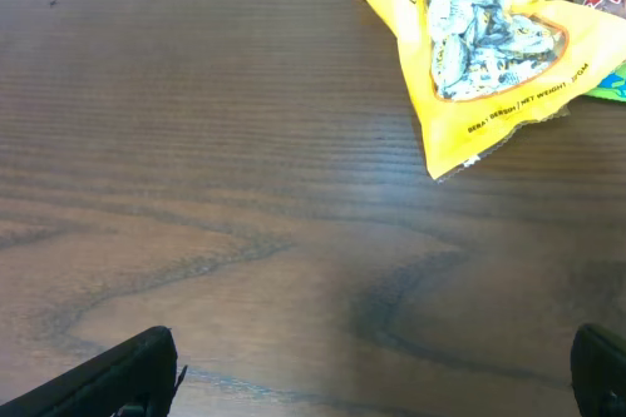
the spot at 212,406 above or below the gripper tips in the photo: below
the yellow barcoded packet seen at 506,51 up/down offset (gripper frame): up: 59mm
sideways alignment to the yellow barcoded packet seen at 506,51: right: 63mm
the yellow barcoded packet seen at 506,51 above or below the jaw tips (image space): above
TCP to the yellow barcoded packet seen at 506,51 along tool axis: 129mm
